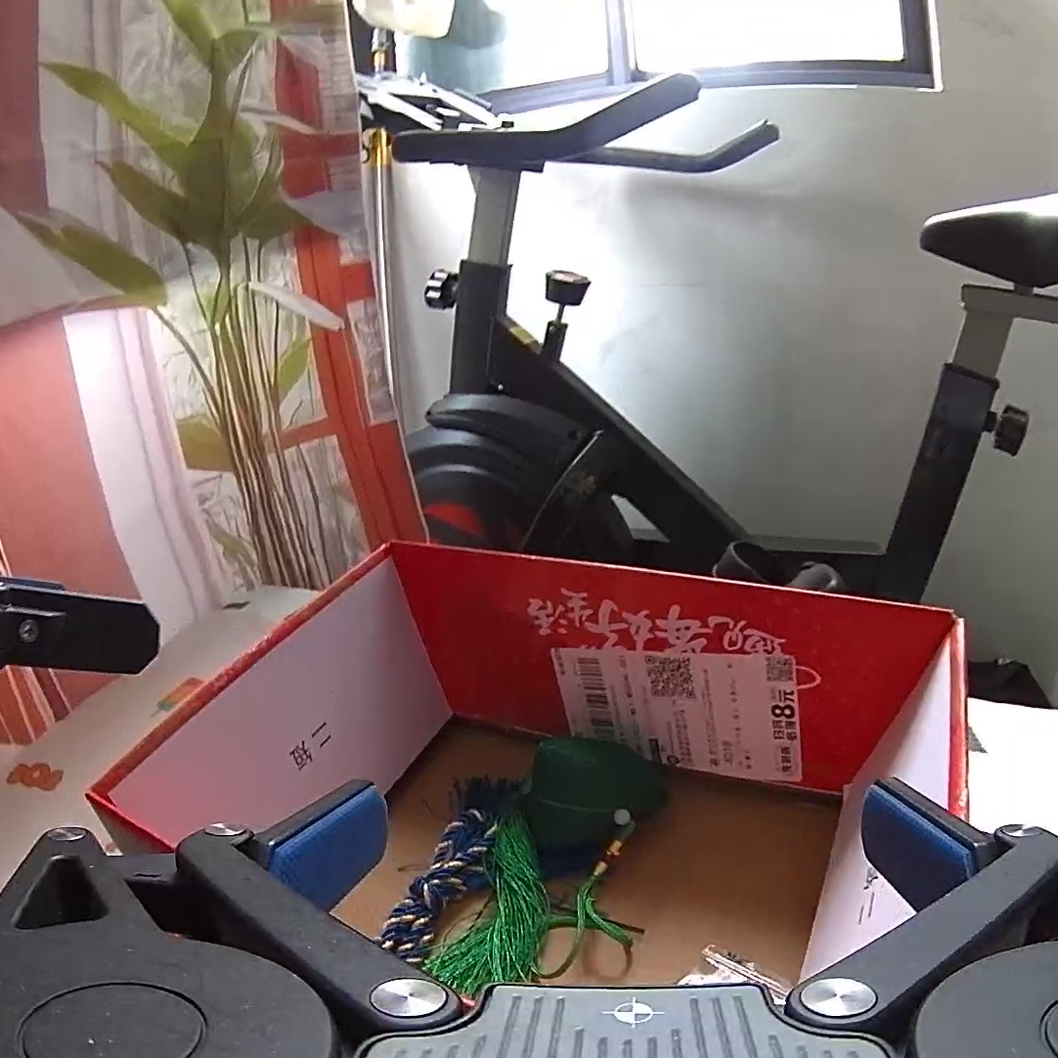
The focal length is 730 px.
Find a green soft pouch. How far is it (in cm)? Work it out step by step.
Pixel: (592, 790)
Edge pixels: (524, 794), (666, 794)
Size in pixels = 666 - 524 = 142 px
Real size: about 6.9 cm
Depth = focal length * real size / size in pixels = 730 * 6.9 / 142 = 35.5 cm
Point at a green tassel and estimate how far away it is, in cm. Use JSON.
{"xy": [504, 917], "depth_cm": 30.6}
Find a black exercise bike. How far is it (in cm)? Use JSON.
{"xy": [660, 458], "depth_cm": 85.2}
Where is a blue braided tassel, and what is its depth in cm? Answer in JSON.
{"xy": [435, 883], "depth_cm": 31.6}
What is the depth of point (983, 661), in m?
1.109
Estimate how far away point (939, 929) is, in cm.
7.1
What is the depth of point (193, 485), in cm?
57.1
